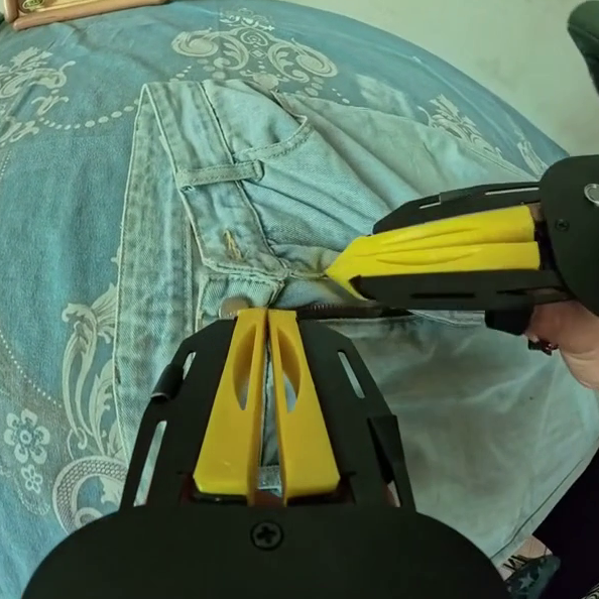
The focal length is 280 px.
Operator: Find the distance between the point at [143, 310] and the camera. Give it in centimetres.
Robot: 16.9 cm
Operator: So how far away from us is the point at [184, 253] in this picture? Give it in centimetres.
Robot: 19.2 cm
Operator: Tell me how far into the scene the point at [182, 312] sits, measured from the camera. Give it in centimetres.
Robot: 17.6 cm
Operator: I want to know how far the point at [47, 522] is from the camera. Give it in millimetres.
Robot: 101 mm
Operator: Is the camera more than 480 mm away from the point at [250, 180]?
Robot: no
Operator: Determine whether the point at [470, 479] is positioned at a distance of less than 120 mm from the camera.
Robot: no
